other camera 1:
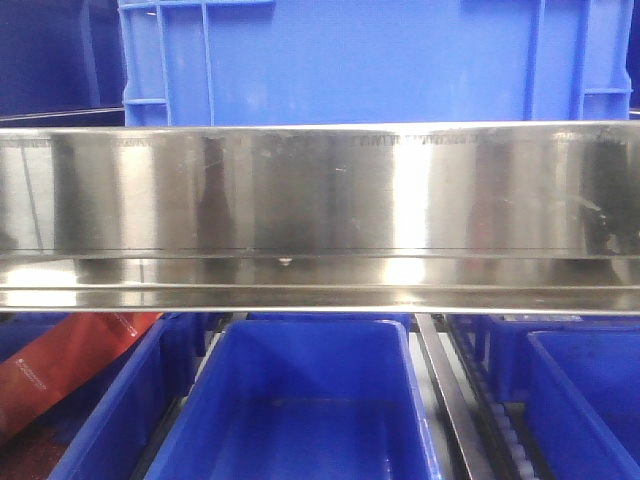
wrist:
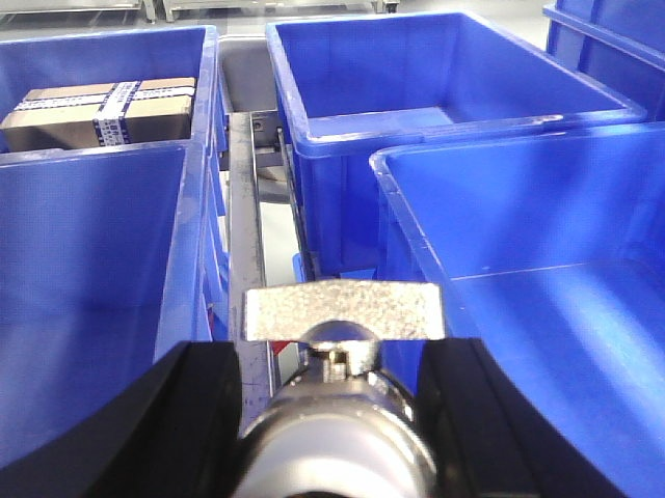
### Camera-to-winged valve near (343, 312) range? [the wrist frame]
119mm

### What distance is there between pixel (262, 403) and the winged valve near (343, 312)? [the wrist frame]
275mm

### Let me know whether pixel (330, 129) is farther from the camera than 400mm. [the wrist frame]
yes

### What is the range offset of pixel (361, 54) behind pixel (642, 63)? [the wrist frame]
242mm

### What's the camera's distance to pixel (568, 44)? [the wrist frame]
843mm

